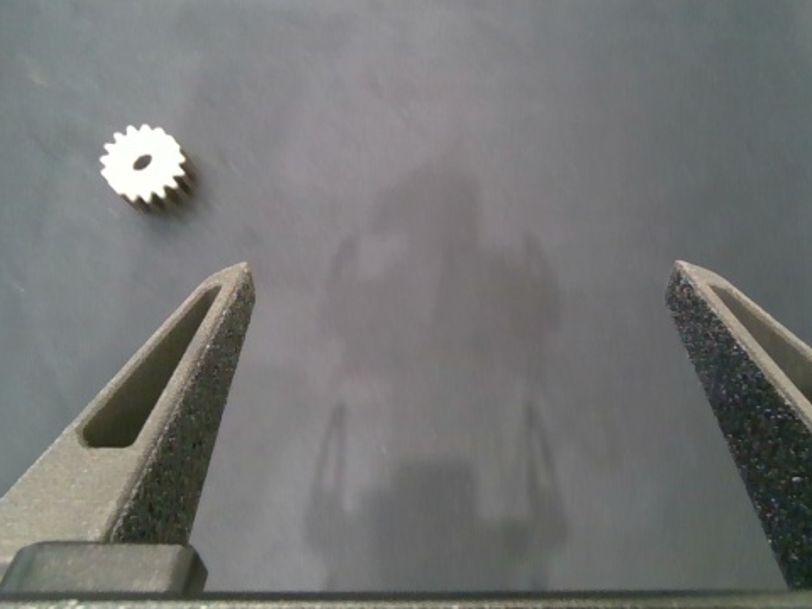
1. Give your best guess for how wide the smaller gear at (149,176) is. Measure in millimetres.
42 millimetres
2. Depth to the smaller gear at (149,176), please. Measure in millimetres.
290 millimetres
